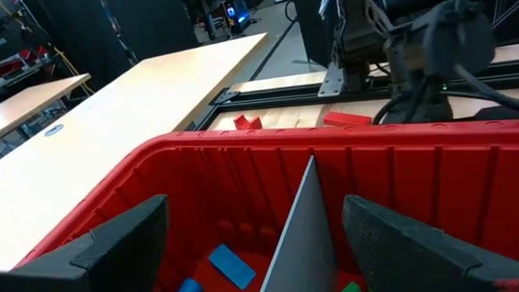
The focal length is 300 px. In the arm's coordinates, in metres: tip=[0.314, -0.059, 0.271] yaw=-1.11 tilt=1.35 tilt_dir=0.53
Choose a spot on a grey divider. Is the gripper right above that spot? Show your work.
Grey divider: at (297, 286)
Spot straight below the gripper: below the image
Offset right in the image ≈ 0.002 m
Offset up in the image ≈ 0.058 m
Image right, in the arm's axes = (cos(yaw), sin(yaw)) = (cos(-1.11), sin(-1.11)) = (0.445, -0.896)
Image up, in the arm's axes = (-sin(yaw), cos(yaw)) = (0.896, 0.445)
Move = offset right × image right + offset up × image up = 0.002 × (0.445, -0.896) + 0.058 × (0.896, 0.445) = (0.053, 0.024) m
New position = tip + move = (0.314, -0.059) + (0.053, 0.024) = (0.367, -0.035) m
Length of the move = √(0.053² + 0.024²) = 0.058 m
Lined up (within 0.02 m)? 0.058 ≥ 0.02, so no
